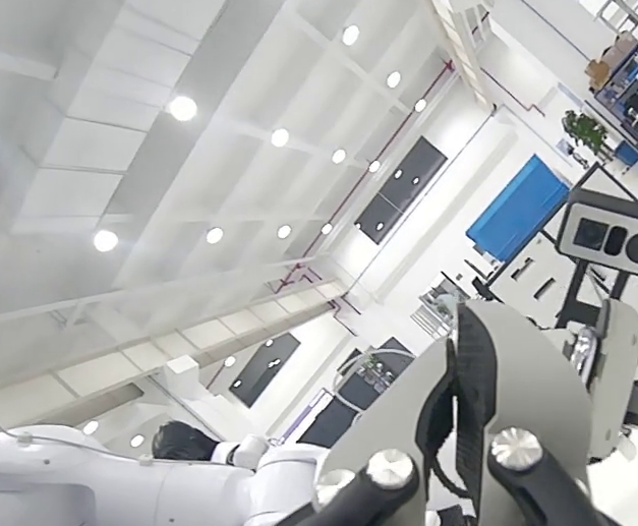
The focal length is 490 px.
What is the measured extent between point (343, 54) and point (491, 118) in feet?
7.136

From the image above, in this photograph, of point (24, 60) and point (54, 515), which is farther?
point (24, 60)

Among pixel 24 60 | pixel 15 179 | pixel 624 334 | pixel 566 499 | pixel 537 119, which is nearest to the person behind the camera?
pixel 566 499

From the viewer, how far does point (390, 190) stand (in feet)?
21.446

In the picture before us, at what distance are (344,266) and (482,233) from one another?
14.491 ft

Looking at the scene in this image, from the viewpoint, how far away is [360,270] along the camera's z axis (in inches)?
256.19

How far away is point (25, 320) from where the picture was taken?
4.537 metres

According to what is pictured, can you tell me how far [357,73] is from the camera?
556.3 centimetres

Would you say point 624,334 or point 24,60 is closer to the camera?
point 624,334

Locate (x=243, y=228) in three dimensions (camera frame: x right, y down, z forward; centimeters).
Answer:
(-79.2, -39.3, 599.1)

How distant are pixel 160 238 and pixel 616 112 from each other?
195.90 inches

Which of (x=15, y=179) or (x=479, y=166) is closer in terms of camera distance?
(x=15, y=179)

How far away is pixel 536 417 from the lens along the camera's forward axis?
0.085 m

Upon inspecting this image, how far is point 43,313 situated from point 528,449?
514.4 cm

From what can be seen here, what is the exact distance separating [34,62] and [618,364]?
12.726 ft

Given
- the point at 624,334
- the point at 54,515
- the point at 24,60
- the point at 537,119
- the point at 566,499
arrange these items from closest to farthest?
the point at 566,499 < the point at 624,334 < the point at 54,515 < the point at 24,60 < the point at 537,119

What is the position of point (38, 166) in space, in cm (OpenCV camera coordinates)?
(-181.0, -62.6, 369.0)

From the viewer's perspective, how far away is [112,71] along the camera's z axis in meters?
3.603

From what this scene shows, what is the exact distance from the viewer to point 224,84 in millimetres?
4323

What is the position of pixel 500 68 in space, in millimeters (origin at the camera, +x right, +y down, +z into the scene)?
(2304, -2479, 6151)

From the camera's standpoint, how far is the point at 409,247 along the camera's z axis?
6.188 metres

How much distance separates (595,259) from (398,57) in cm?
617.5

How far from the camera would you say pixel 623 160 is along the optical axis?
5421 mm
